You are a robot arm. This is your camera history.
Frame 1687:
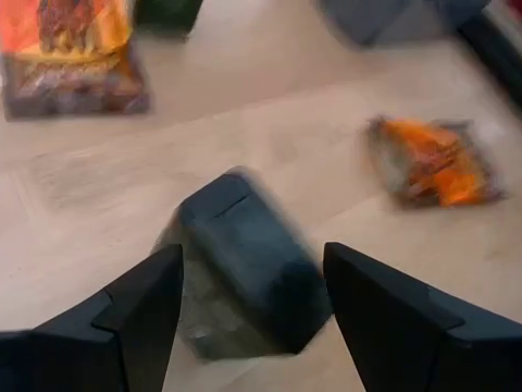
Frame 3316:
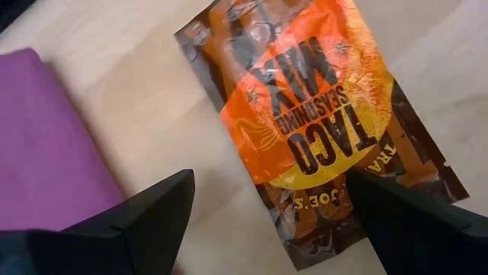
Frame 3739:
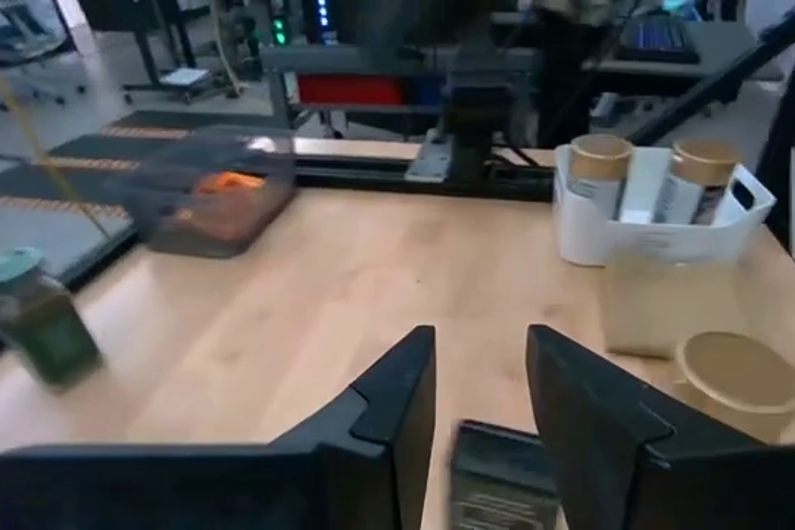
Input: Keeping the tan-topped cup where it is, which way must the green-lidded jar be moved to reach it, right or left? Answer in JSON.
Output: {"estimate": "right"}
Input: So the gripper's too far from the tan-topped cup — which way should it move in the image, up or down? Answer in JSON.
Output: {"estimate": "down"}
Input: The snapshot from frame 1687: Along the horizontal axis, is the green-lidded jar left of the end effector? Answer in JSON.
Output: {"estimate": true}
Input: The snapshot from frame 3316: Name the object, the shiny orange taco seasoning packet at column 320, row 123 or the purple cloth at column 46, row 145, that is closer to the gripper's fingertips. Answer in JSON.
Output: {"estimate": "shiny orange taco seasoning packet"}
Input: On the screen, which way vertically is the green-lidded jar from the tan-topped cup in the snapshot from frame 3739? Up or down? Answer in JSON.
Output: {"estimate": "up"}
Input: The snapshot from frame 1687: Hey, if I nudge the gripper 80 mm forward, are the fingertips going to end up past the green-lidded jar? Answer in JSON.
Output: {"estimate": false}
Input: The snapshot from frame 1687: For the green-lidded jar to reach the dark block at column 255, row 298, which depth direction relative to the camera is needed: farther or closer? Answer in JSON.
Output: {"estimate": "closer"}
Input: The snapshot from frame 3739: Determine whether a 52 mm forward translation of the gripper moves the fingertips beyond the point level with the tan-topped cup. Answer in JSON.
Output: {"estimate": false}
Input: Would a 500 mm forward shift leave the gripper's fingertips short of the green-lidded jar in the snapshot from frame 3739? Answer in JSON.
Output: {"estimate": false}
